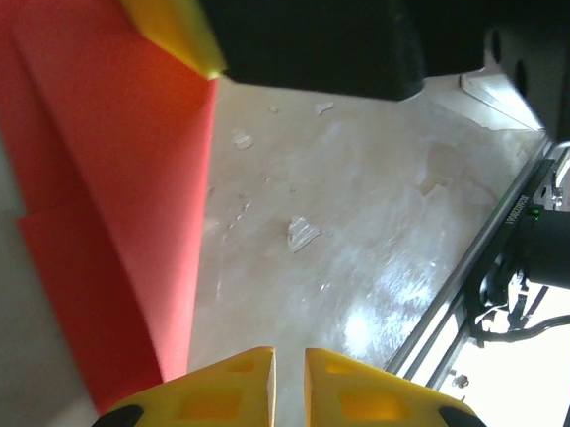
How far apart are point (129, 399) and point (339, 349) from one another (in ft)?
0.399

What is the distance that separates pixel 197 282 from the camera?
117 mm

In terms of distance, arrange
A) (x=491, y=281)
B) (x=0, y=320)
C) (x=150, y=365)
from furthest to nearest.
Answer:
(x=491, y=281) → (x=150, y=365) → (x=0, y=320)

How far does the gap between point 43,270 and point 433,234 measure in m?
0.197

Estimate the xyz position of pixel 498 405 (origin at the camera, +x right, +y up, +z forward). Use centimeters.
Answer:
(20.8, -18.7, 36.6)

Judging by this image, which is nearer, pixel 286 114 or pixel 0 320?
pixel 0 320

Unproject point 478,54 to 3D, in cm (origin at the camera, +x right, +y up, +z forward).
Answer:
(3.6, 2.9, 7.1)

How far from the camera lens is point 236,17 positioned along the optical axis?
68 mm

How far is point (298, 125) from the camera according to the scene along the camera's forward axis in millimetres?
139

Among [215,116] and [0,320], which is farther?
[215,116]

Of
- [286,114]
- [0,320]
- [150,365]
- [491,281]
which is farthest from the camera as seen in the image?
[491,281]

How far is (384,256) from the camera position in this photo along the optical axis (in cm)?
19.0

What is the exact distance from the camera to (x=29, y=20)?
81mm

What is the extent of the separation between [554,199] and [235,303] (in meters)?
0.390

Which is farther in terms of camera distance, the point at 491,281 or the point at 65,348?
the point at 491,281

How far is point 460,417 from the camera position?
60mm

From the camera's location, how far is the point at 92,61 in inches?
3.53

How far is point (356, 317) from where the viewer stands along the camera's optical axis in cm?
17.9

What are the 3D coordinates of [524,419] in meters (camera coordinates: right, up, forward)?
(0.290, -0.250, 0.456)

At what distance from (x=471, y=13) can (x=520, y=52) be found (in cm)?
1.2

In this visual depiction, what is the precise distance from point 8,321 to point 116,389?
3.2 centimetres

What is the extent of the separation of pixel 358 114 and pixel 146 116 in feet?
0.304

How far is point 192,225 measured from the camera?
112 mm
